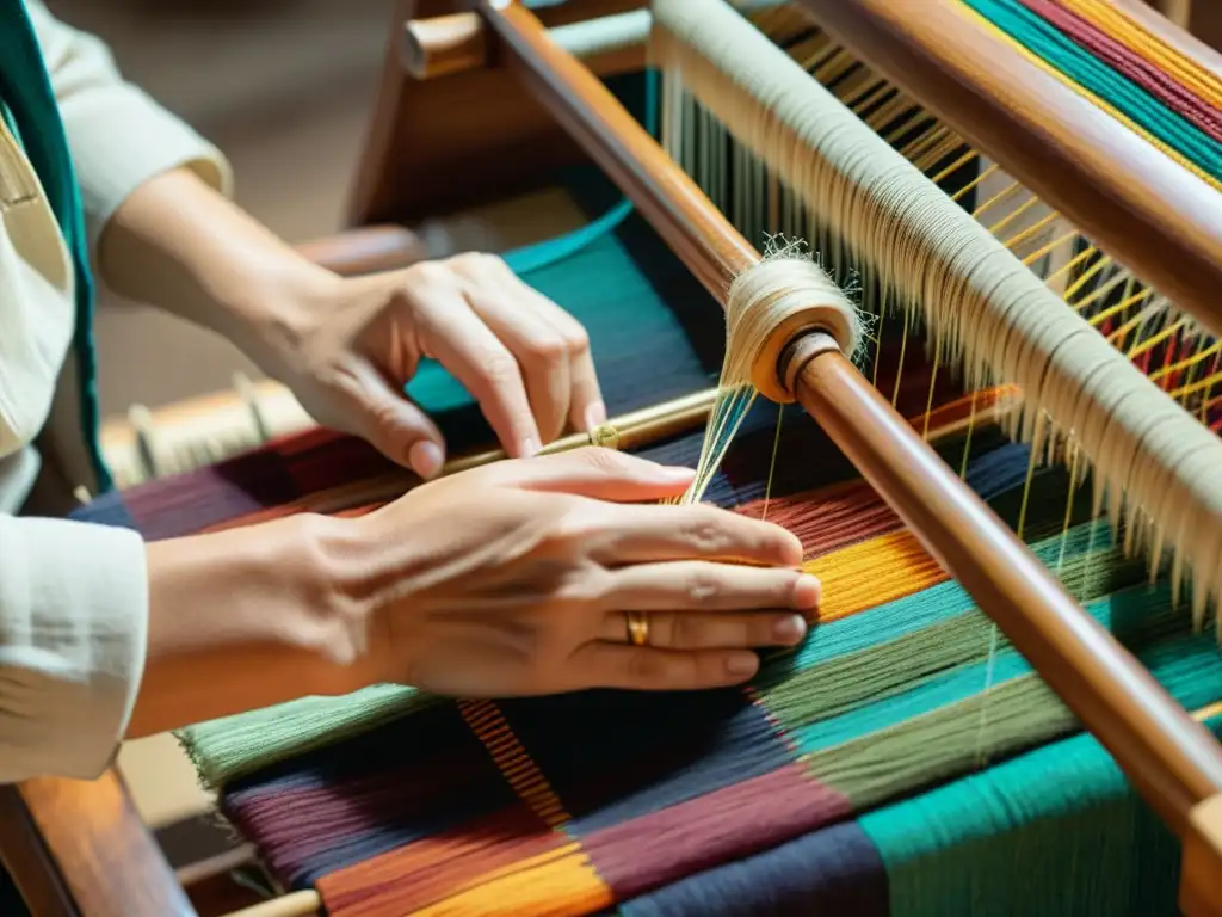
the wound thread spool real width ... 0.05 metres
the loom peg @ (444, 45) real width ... 0.03 metres
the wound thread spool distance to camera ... 0.76 metres
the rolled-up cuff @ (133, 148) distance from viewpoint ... 0.98 metres
